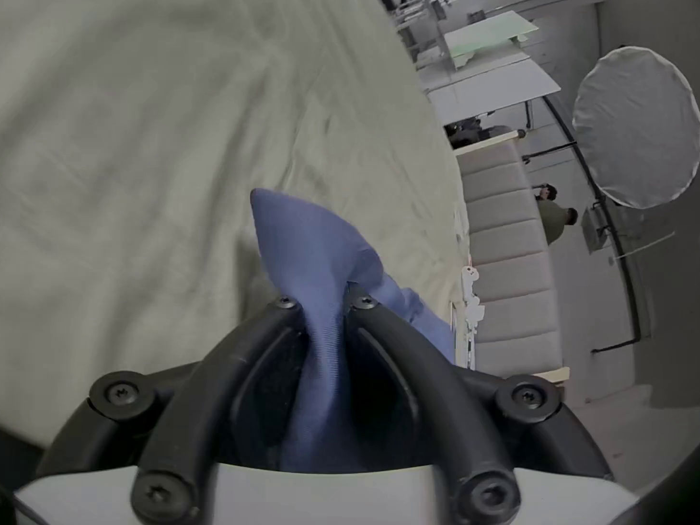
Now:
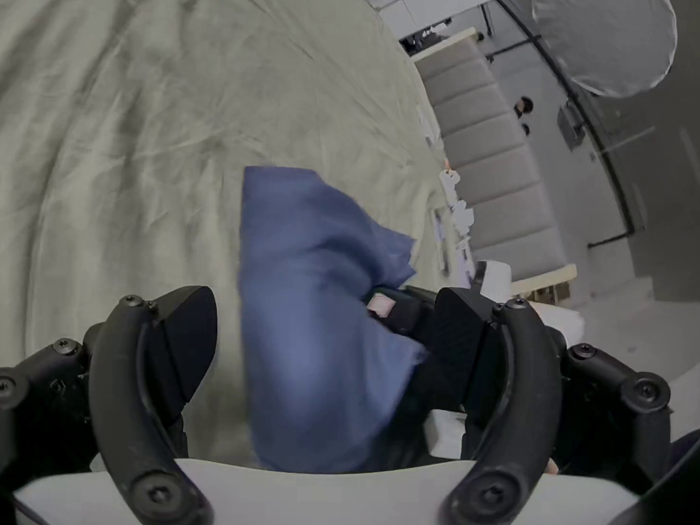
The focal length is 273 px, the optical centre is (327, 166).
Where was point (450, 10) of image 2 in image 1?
[495, 104]
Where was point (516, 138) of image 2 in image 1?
[537, 244]
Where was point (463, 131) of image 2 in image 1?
[489, 231]
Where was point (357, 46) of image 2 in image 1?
[417, 149]
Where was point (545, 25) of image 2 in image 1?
[582, 134]
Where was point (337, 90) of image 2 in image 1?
[402, 197]
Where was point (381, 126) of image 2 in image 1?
[426, 227]
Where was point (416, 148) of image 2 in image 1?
[447, 245]
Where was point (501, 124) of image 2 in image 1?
[526, 229]
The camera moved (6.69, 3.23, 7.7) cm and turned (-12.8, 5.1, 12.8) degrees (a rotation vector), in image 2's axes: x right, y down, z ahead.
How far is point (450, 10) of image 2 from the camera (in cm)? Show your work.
Same point in image 1: (495, 104)
Lens distortion: too large to triangulate
Depth ≈ 242.2 cm
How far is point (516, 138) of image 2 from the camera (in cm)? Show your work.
Same point in image 1: (537, 244)
Lens distortion: too large to triangulate
Depth ≈ 88.6 cm
